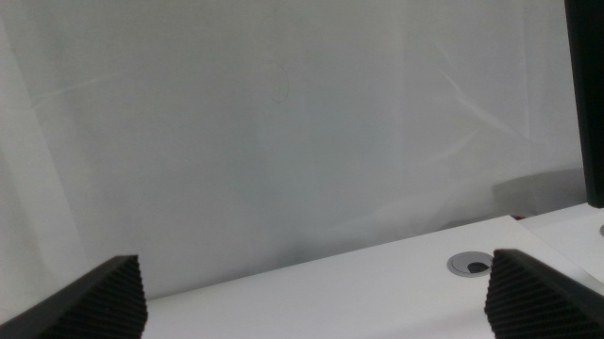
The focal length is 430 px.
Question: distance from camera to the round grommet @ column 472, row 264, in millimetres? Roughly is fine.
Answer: 523

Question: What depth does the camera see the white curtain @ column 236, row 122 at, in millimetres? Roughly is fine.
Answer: 568

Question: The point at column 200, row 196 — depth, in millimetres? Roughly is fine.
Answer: 589

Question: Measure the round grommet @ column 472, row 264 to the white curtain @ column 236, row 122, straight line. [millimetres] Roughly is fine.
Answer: 348

